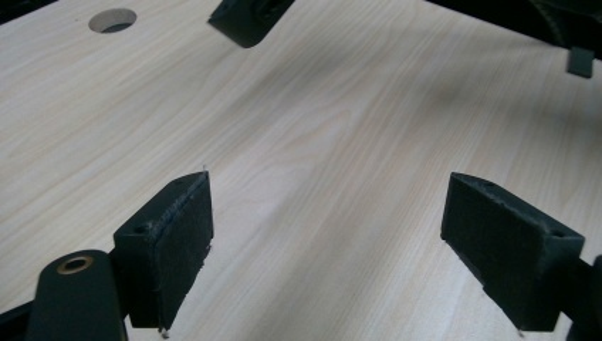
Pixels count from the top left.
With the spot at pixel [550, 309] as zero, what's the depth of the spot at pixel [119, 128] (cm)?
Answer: Estimated 18.3 cm.
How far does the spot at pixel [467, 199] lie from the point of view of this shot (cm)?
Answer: The spot at pixel [467, 199] sits about 8.5 cm away.
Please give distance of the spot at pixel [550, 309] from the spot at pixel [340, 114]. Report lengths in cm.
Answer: About 21.3 cm, straight-line.
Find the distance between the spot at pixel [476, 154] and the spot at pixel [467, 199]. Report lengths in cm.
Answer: The distance is about 18.5 cm.
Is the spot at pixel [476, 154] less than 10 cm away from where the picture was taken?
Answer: no
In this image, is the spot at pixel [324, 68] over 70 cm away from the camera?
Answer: no
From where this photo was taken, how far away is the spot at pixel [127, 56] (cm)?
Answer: Somewhere near 30.1 cm.
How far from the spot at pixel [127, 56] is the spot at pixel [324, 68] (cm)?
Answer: They're about 19.5 cm apart.
